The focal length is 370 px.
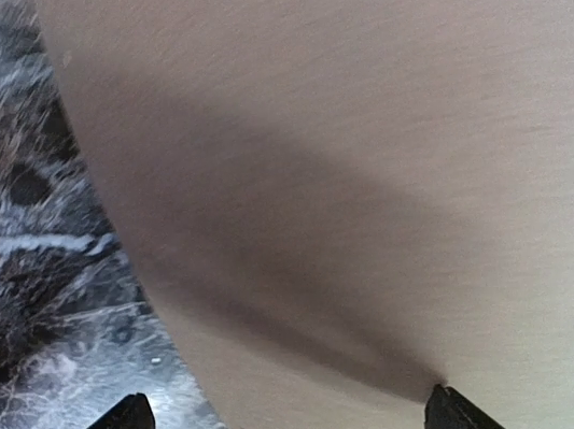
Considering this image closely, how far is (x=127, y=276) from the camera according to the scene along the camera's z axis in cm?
13.6

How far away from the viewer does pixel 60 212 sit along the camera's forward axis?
11.9 cm

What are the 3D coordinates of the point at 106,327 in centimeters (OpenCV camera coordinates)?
(-7.0, 4.4, 12.7)

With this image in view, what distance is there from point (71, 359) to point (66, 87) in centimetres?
10.3

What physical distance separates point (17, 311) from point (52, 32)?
0.107 meters

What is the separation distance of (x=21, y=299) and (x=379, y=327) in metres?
0.121

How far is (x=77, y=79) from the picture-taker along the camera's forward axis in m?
0.114

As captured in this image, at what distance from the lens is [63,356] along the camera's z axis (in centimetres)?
11.2

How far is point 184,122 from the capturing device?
0.340ft

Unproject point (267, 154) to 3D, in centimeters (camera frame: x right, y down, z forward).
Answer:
(-0.5, -1.6, 9.9)

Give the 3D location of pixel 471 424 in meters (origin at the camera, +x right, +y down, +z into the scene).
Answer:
(0.042, 0.048, 0.068)

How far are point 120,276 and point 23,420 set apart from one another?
0.231 ft

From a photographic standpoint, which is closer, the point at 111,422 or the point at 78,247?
the point at 111,422

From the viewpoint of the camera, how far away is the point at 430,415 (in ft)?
0.295

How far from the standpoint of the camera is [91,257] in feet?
0.413

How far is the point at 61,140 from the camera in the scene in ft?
0.393

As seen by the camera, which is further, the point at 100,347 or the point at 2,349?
the point at 100,347

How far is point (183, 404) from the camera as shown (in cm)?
14.7

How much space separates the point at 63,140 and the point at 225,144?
7.0 cm

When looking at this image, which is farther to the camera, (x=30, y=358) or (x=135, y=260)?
(x=135, y=260)

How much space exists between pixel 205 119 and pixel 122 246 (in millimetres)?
67

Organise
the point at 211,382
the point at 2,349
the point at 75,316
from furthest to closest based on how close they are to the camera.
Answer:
the point at 211,382, the point at 75,316, the point at 2,349

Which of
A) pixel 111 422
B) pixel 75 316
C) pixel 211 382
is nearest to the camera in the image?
pixel 111 422
